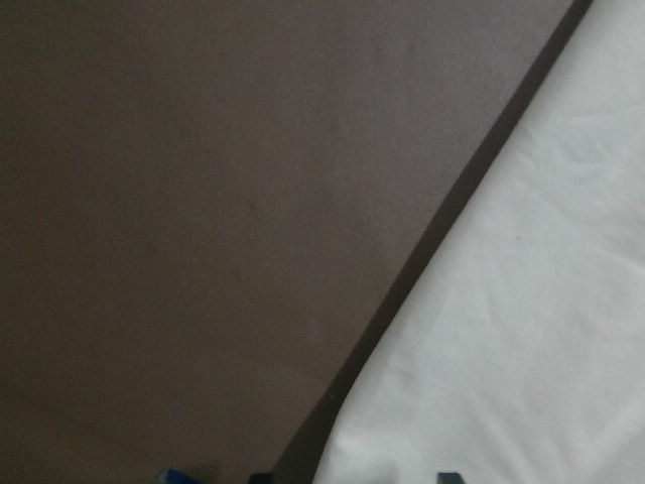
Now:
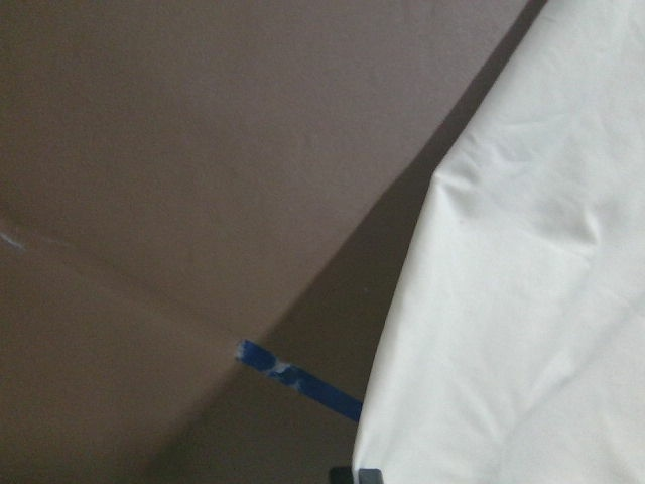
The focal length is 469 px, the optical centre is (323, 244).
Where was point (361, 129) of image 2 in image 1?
[348, 182]
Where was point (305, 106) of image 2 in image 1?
[273, 152]
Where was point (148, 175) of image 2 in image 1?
[51, 245]
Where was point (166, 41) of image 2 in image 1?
[79, 66]
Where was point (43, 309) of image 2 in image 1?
out of view
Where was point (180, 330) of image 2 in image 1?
[95, 456]
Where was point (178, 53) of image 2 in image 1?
[96, 82]
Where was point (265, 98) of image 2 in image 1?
[217, 141]
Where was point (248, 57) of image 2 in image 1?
[194, 88]
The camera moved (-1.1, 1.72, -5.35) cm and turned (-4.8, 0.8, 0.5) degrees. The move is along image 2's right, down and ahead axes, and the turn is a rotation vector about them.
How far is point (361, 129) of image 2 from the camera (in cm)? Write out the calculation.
Same point in image 1: (348, 182)
Lens distortion: small
Without the rotation = (348, 182) rotated by (4.8, -0.8, -0.5) degrees = (341, 141)
Parallax in x = 341 − 361 = -20 px
Pixels from centre = 341 − 323 = 18 px
Depth = (focal length × move right − pixels from centre × move ahead) / parallax = (469 × (-1.1) − 18 × (-5.35)) / (-20) = (-515.9 − (-96.3)) / (-20) = -419.6 / (-20) = 21.0 cm
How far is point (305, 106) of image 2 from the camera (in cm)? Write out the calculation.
Same point in image 1: (273, 152)
Lens distortion: small
Without the rotation = (273, 152) rotated by (4.8, -0.8, -0.5) degrees = (264, 111)
Parallax in x = 264 − 305 = -41 px
Pixels from centre = 264 − 323 = -59 px
Depth = (focal length × move right − pixels from centre × move ahead) / parallax = (469 × (-1.1) − (-59) × (-5.35)) / (-41) = (-515.9 − 315.65) / (-41) = -831.55 / (-41) = 20.3 cm
